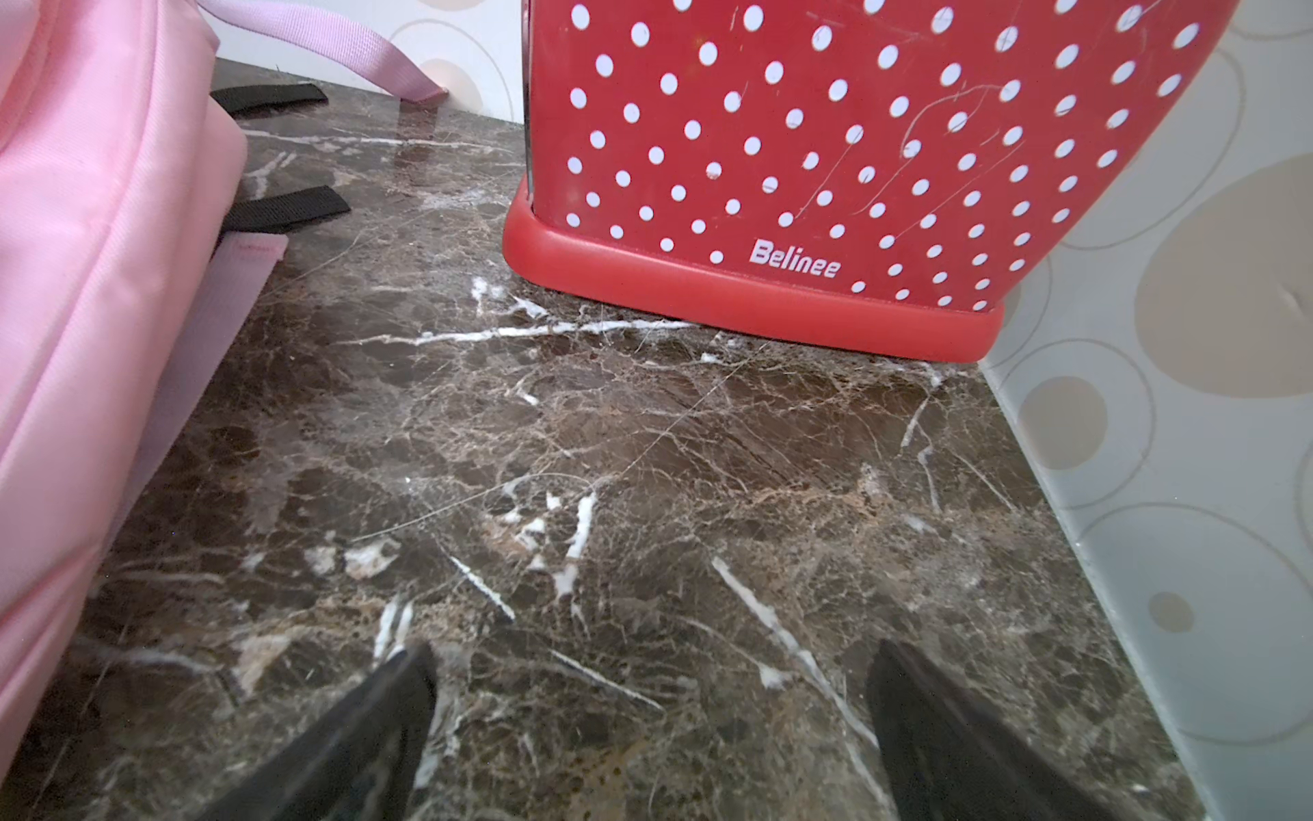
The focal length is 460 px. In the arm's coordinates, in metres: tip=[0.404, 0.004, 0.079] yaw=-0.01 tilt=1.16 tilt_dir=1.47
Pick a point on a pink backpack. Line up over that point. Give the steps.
Pink backpack: pixel (125, 300)
Going straight down, the gripper lands at: (613, 720)
Offset right in the picture ≈ -0.149 m
Offset up in the picture ≈ 0.078 m
Picture right, in the arm's axes = (cos(yaw), sin(yaw)) = (cos(-0.01), sin(-0.01)) = (1.000, -0.010)
Picture up, in the arm's axes = (-sin(yaw), cos(yaw)) = (0.010, 1.000)
Move = offset right · picture right + offset up · picture up = -0.149 · (1.000, -0.010) + 0.078 · (0.010, 1.000) = (-0.148, 0.079) m
Target = tip + move = (0.404, 0.004) + (-0.148, 0.079) = (0.256, 0.083) m
Distance to move = √((-0.148)² + 0.079²) = 0.168 m
Lined up already (within 0.02 m)? 0.168 ≥ 0.02, so no
